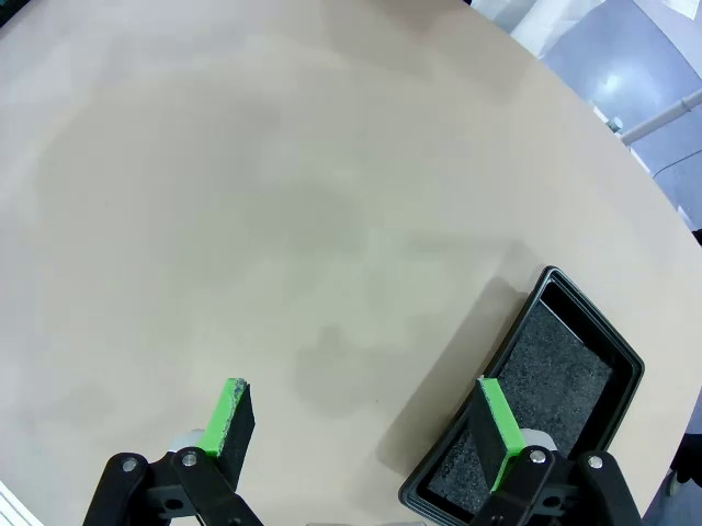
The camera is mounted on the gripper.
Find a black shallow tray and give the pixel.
(559, 361)
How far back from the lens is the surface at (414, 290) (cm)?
26.1
